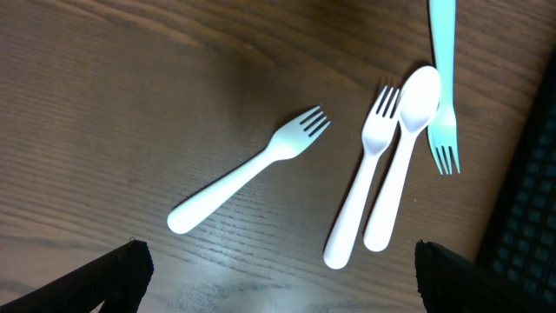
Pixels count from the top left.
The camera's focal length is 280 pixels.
Which direction and how far sideways to align the fingertips with the teal plastic fork seen at 443,127?
Right by 14 centimeters.
How far forward, along the gripper's axis, is the spoon seen at 420,96 from the tips of the jaws?
Around 16 centimeters.
Tell me if the white plastic fork seen at 296,135 is further right than the fingers. Yes or no?
Yes.
